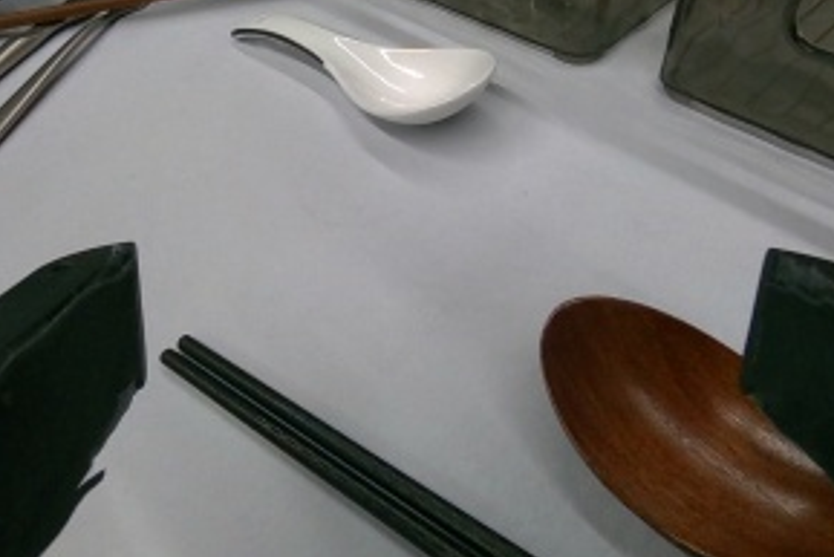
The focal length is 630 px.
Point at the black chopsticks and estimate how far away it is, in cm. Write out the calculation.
Pixel: (330, 457)
Edges: (334, 486), (360, 445)
Size in the image = √((360 − 334)² + (486 − 445)²) = 49 px
True size ≈ 1.0 cm
Distance = focal length × true size ÷ size in the image = 630 × 1.0 ÷ 49 = 12.9 cm
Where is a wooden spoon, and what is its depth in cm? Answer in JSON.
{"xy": [691, 434], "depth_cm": 12.6}
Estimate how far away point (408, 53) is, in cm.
22.5
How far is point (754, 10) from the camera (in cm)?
17.1
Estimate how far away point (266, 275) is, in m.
0.180
